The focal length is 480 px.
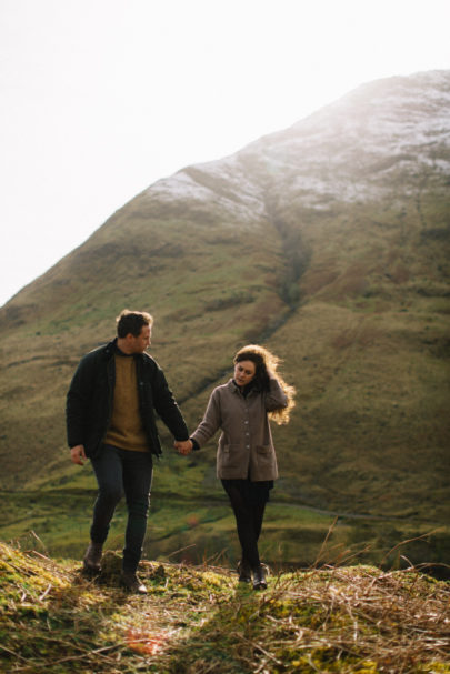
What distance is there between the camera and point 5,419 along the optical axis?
3112cm

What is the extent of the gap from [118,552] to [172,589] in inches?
30.0

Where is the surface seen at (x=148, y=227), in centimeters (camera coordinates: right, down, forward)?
(-921, -1322, 5812)

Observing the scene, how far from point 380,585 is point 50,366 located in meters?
37.7

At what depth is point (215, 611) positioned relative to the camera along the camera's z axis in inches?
131

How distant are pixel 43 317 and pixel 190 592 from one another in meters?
49.0

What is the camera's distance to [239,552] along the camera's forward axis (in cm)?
1738

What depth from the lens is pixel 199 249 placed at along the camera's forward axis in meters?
54.4

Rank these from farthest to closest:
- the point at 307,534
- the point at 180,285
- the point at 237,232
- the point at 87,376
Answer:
the point at 237,232, the point at 180,285, the point at 307,534, the point at 87,376

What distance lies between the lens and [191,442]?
4.93 m

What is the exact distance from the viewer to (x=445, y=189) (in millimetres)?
58469

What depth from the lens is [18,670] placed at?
1963 mm

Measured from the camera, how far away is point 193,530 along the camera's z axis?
1912 cm

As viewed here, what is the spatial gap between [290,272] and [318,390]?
23578 millimetres

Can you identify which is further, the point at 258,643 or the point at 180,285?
the point at 180,285

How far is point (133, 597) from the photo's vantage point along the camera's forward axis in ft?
11.9

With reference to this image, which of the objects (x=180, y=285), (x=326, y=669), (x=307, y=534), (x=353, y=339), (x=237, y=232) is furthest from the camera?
(x=237, y=232)

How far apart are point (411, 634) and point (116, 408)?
2.89 m

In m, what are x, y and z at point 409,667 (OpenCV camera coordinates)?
(0.77, 1.39, 2.03)

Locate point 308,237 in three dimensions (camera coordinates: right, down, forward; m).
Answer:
(9.86, -11.83, 57.22)

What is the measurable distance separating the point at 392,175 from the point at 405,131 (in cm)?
1318

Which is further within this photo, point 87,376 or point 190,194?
point 190,194

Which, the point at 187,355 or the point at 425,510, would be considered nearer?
the point at 425,510
